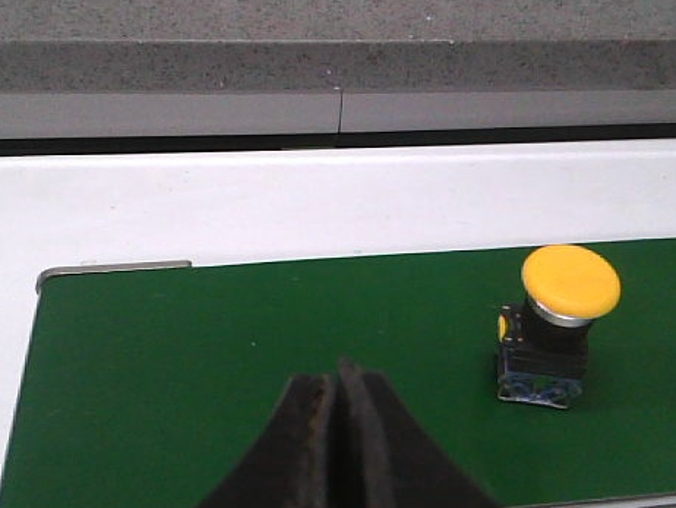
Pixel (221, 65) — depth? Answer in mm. 506
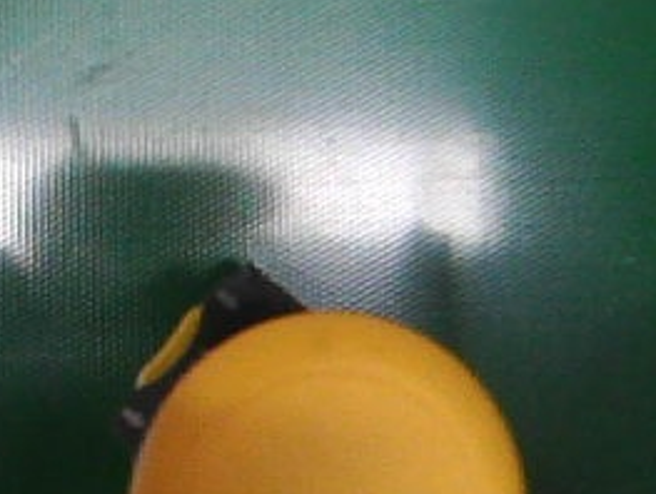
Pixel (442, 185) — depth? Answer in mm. 193
